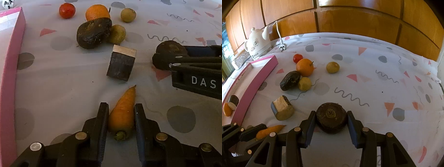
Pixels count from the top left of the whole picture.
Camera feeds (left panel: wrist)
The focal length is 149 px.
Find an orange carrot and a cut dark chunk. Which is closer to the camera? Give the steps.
Orange carrot: at (123, 115), depth ≈ 10.8 cm
Cut dark chunk: at (121, 63), depth ≈ 13.6 cm
Compare the depths: 10.8 < 13.6
Closer: orange carrot
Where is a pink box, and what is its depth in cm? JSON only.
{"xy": [12, 69], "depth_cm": 12.2}
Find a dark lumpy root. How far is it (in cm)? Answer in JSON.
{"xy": [93, 32], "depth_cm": 16.8}
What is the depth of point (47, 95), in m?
0.127
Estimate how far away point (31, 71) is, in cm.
14.2
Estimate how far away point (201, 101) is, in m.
0.144
